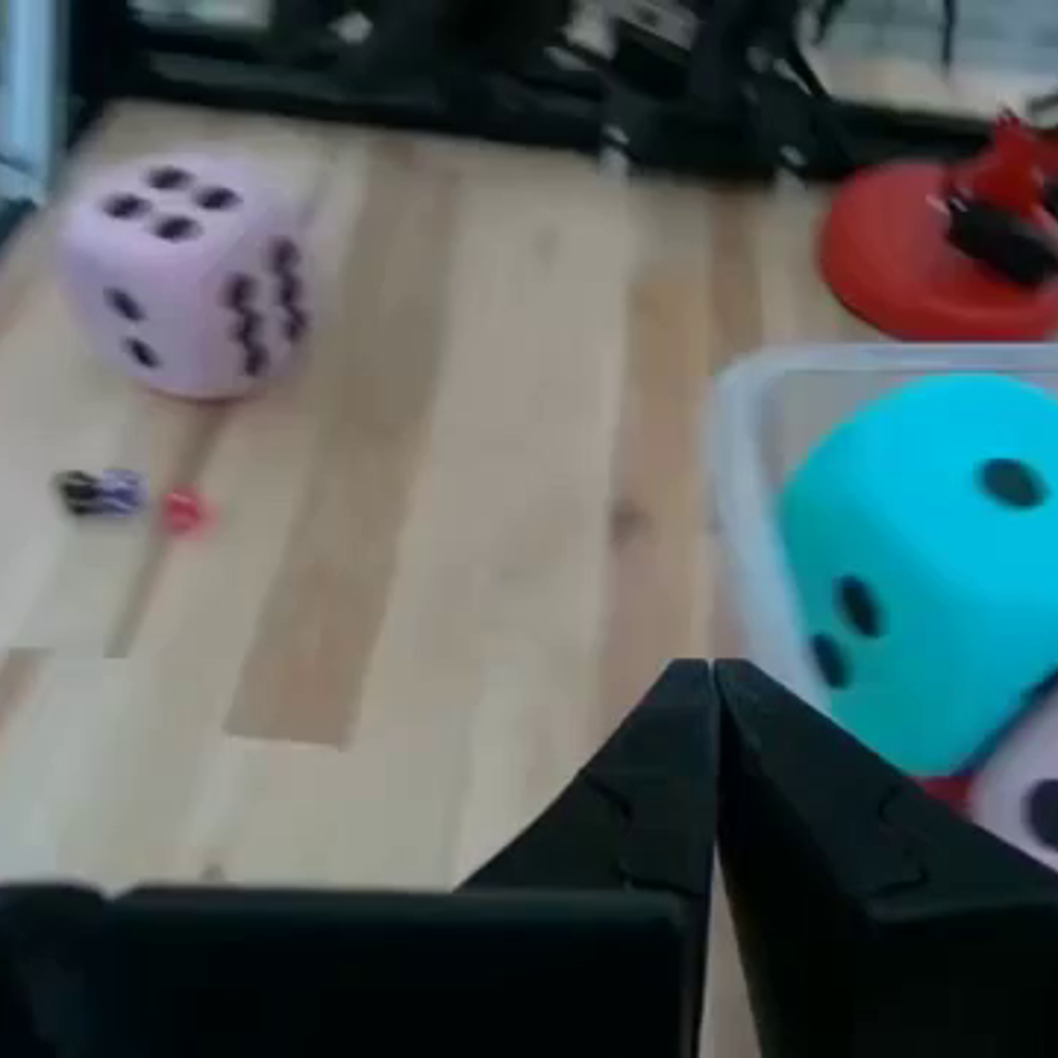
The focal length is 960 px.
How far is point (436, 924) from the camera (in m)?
0.035
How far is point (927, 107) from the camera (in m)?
0.646
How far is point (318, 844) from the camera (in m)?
0.324
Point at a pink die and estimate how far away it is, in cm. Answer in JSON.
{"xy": [186, 254], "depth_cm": 38.4}
